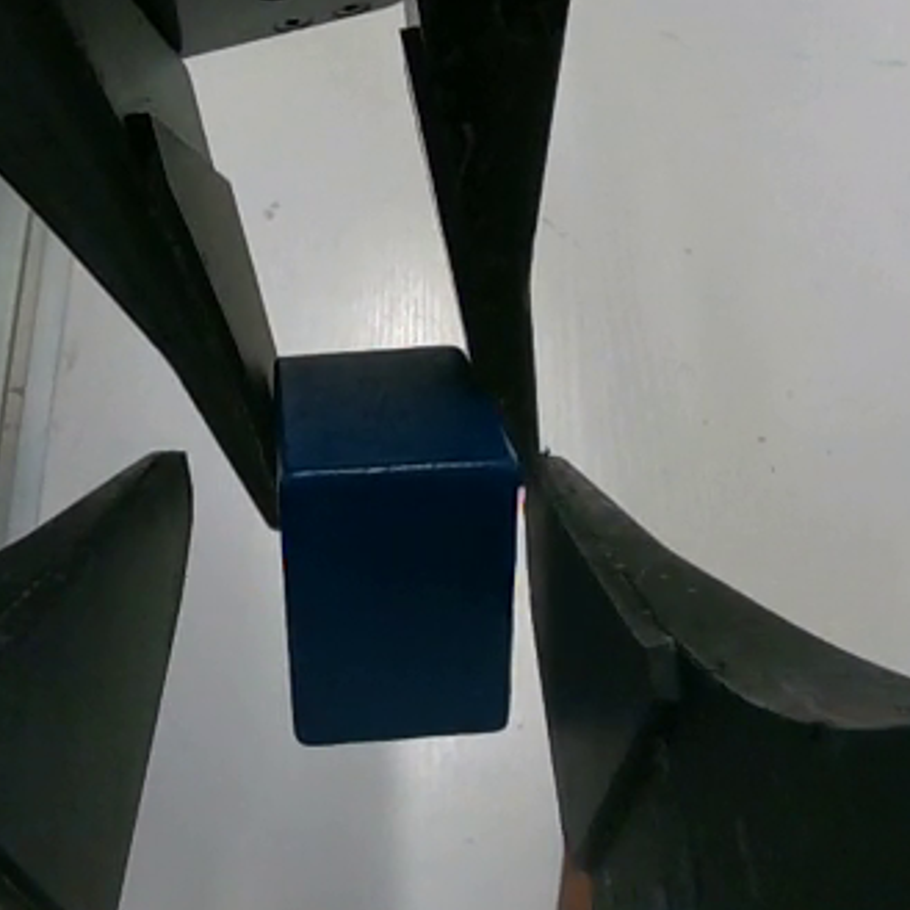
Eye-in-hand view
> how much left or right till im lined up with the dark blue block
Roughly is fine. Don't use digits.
six millimetres to the right
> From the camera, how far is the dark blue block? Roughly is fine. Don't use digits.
one hundred thirty-two millimetres
